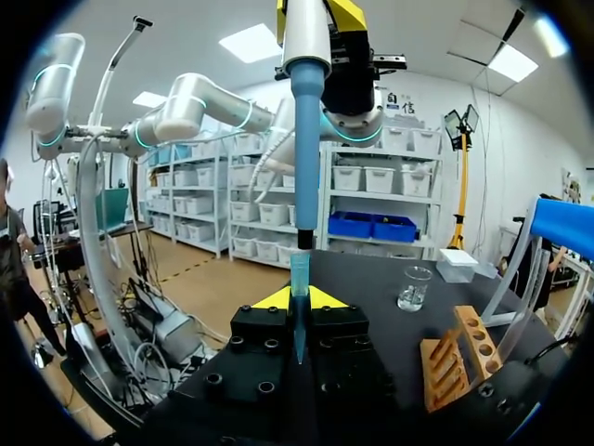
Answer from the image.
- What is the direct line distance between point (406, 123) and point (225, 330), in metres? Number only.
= 2.762
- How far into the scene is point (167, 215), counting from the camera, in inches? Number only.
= 125.9
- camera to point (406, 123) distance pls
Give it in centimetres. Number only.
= 192.2
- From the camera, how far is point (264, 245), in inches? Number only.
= 85.2
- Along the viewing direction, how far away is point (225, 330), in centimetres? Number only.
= 116.0
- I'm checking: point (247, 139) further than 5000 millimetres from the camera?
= no
